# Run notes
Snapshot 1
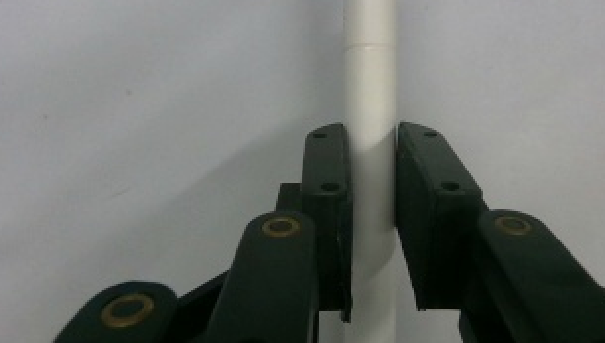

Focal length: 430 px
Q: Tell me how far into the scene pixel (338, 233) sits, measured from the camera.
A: Close to 0.076m.
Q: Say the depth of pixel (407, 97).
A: That's 0.129m.
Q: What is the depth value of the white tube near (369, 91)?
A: Roughly 0.094m from the viewpoint.
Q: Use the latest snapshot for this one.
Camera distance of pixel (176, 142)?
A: Around 0.128m.
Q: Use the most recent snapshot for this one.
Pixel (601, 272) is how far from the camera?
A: Close to 0.124m.
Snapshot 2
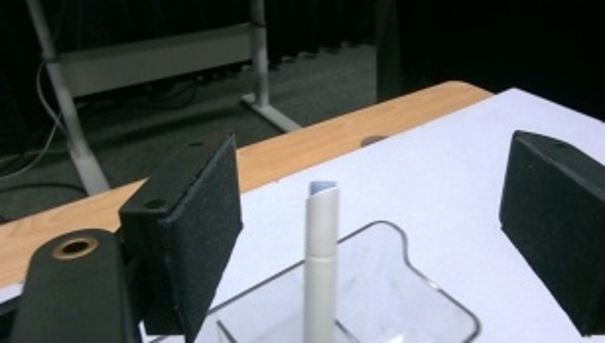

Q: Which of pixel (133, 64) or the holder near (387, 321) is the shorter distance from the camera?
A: It looks like the holder near (387, 321) is nearer.
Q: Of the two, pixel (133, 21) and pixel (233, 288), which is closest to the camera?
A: Pixel (233, 288) is closer to the camera.
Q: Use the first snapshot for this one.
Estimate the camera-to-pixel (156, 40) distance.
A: Close to 0.131m.
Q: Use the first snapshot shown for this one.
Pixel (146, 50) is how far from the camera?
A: I'd estimate 0.130m.
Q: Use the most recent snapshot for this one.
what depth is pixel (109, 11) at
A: It's 1.711m away.
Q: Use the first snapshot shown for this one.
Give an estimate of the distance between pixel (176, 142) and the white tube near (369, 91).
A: It comes to 0.062m.
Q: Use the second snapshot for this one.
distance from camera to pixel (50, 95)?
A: Close to 1.708m.
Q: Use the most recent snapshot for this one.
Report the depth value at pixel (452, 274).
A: The camera is 0.301m from pixel (452, 274).
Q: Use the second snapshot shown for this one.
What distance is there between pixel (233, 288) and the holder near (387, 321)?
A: About 0.123m.
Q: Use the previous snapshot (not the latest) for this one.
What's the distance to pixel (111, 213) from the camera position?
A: Roughly 0.126m from the viewpoint.
